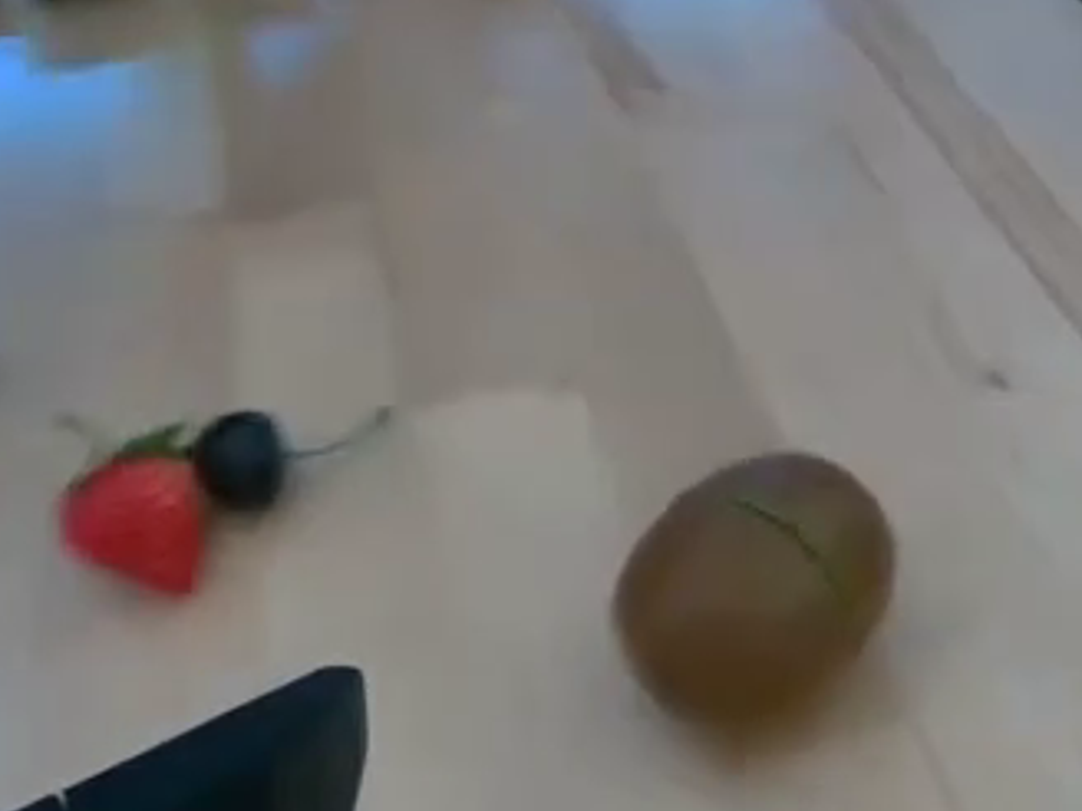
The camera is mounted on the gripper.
estimated width of the strawberry (centimeters)	3.3
the strawberry camera range (centimeters)	25.9
